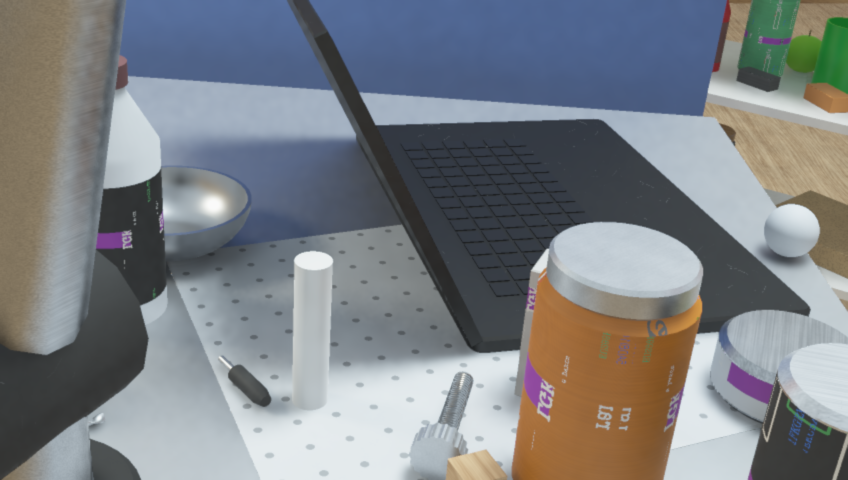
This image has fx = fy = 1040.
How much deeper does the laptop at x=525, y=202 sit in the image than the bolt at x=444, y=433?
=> 29.0 cm
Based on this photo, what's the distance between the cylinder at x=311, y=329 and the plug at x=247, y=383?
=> 5.7 cm
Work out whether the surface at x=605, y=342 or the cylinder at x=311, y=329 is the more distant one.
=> the cylinder at x=311, y=329
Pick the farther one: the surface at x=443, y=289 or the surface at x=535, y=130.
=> the surface at x=535, y=130
